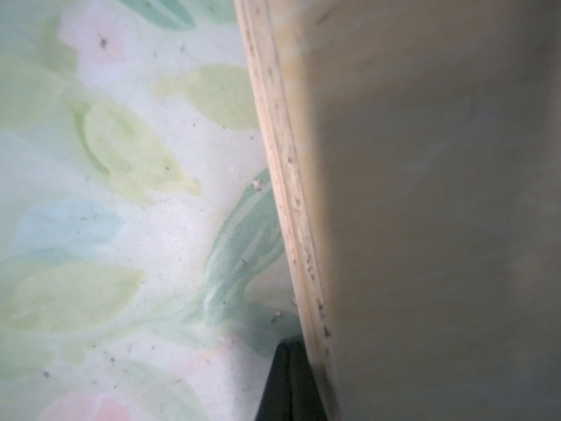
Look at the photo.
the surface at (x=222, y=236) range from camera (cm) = 9
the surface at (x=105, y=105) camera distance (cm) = 7
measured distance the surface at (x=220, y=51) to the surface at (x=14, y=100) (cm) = 6
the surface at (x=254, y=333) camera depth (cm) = 9
